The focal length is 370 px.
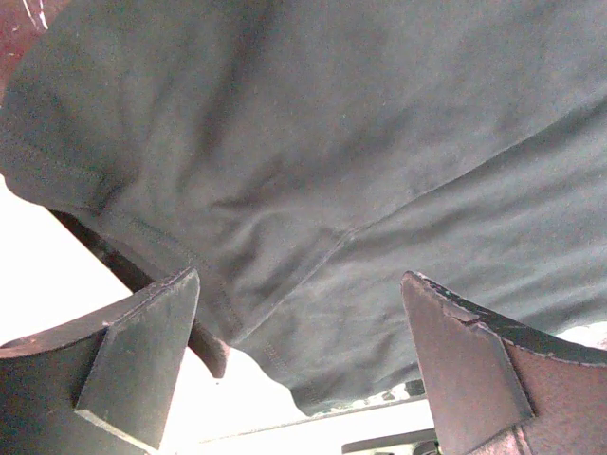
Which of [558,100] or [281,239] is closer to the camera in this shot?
[558,100]

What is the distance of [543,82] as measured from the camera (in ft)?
0.522

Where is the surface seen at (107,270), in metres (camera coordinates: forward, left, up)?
(0.232, 0.124, -0.025)

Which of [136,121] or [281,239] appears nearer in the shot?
[136,121]

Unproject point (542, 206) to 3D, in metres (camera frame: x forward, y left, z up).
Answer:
(0.194, -0.126, 0.013)

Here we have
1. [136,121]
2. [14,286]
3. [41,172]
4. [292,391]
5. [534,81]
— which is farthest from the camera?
[292,391]

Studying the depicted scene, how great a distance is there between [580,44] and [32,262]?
1.012 feet

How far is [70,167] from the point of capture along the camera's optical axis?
0.207 meters

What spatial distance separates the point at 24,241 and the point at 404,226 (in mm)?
226

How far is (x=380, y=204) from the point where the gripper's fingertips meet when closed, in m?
0.076

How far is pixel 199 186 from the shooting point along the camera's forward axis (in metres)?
0.206

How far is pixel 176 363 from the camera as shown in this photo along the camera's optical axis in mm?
124

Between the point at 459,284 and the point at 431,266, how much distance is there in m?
0.024

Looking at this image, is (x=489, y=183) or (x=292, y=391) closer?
(x=489, y=183)

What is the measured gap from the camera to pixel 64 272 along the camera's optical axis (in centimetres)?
23.2

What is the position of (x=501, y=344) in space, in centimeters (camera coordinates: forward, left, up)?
(7.7, -4.1, -2.4)

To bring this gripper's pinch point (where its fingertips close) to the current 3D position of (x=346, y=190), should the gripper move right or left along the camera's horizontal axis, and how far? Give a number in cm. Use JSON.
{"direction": "right", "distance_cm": 2.4}

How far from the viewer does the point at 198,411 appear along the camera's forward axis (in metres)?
0.349

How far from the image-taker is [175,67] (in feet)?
0.559

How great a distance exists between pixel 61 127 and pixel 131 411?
6.51 inches

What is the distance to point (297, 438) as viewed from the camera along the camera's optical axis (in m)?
0.379

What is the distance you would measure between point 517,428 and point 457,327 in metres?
0.030

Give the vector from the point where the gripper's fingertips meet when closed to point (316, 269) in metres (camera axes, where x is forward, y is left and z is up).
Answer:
(0.085, -0.009, -0.005)

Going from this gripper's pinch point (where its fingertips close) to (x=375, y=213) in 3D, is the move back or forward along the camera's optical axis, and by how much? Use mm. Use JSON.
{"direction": "forward", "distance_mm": 57}

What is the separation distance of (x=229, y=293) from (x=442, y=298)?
172mm

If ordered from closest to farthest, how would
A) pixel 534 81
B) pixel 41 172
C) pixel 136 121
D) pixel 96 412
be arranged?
pixel 96 412, pixel 534 81, pixel 136 121, pixel 41 172

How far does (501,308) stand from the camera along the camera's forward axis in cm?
23.9
